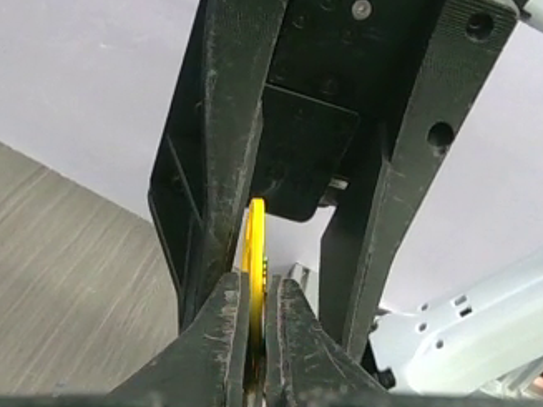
[request] Give me the depth of the point at column 98, row 343. I need it in m.
[reply] 0.537 metres
[request] How far is the point at column 427, row 92 from where the picture was taken? I need it in m.
[reply] 0.185 metres
[request] Is the point at column 397, row 30 in excess of 0.13 metres from the lens?
[reply] Yes
